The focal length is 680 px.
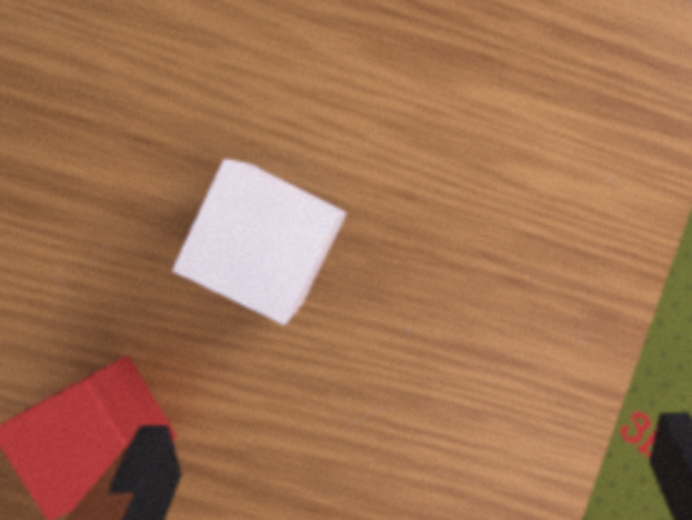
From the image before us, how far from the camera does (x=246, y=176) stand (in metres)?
0.21

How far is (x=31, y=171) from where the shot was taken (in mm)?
256

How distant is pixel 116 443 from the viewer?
0.23 metres

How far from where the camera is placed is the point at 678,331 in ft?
0.80

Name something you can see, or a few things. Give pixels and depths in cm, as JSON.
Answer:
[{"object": "cube", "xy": [78, 433], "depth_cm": 22.6}, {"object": "block", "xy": [258, 241], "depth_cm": 21.3}]

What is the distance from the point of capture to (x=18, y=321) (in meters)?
0.26

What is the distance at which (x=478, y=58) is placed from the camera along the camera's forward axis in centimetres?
24.0

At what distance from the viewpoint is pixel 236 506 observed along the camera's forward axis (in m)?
0.26
